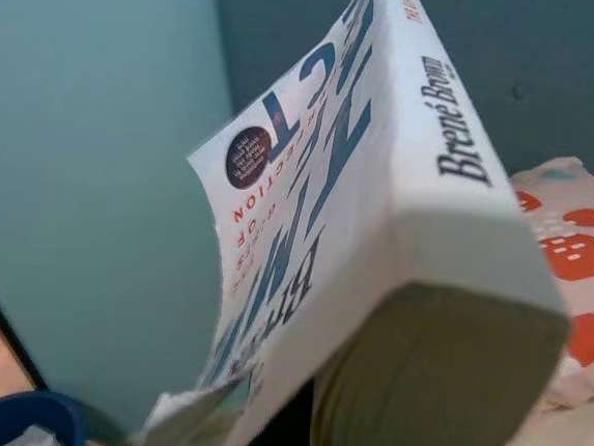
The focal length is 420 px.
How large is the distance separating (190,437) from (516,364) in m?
0.074

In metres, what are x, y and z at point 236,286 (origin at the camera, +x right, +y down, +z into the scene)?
(-0.023, 0.024, 0.160)

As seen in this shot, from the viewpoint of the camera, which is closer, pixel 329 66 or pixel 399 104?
pixel 399 104

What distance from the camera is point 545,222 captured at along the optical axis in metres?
0.514

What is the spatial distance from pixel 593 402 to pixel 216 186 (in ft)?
1.646

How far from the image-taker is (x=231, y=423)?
8.5 cm

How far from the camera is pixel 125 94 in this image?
561 millimetres

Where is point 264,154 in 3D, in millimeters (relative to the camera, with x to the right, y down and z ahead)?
(-13, -29, 180)

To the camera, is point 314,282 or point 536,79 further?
point 536,79

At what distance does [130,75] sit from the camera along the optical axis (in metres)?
0.550

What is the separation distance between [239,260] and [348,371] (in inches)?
4.90

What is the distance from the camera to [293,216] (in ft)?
0.394

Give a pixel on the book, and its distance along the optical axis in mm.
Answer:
(377, 187), 58 mm

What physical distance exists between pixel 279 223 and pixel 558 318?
10.2cm

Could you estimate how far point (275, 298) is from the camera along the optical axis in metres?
0.099

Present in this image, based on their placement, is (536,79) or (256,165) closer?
(256,165)

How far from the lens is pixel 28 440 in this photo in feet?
2.474

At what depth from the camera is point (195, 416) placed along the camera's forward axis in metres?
0.091
